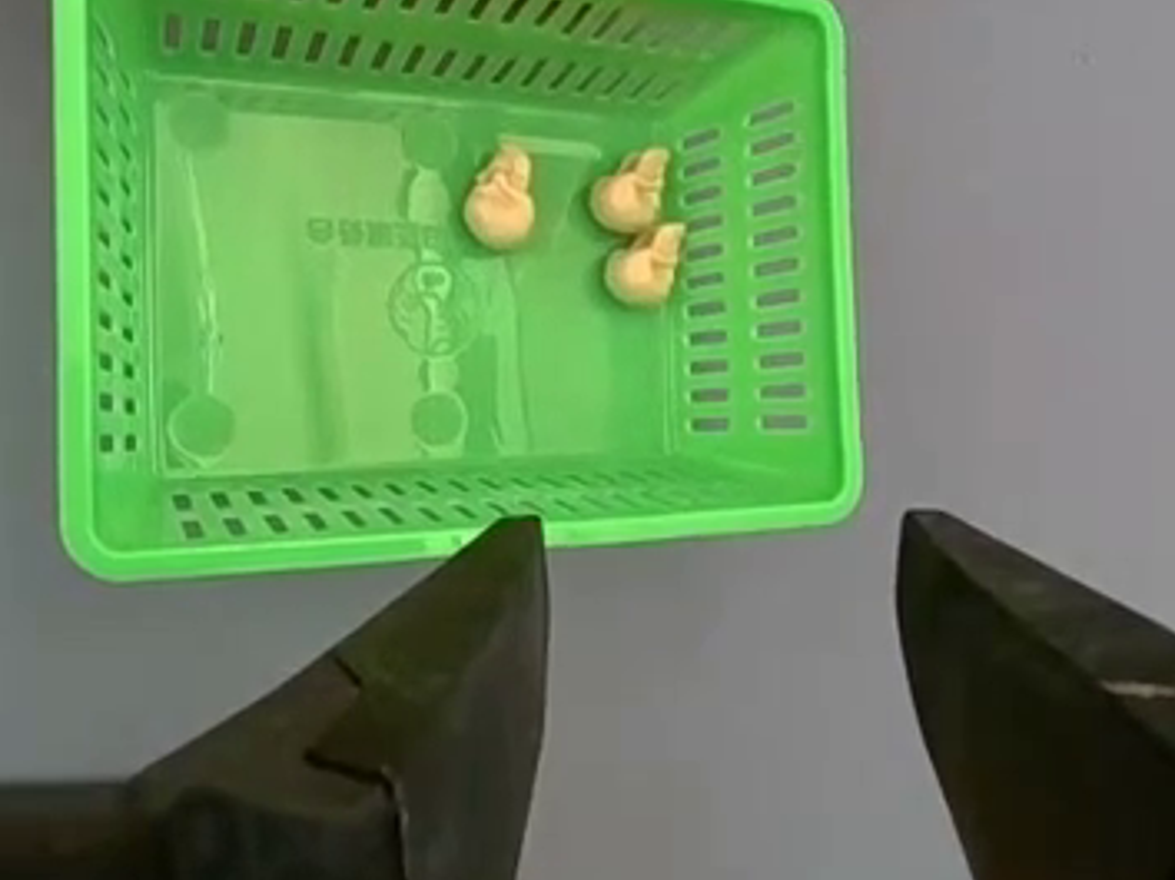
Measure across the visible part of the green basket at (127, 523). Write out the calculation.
True span ≈ 15.1 cm
Edges: (54, 225), (847, 214)
Span in the image = √((847 - 54)² + (225 - 214)²) = 793 px
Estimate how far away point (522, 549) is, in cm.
9.5
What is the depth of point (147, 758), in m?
0.219
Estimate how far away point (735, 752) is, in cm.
27.9
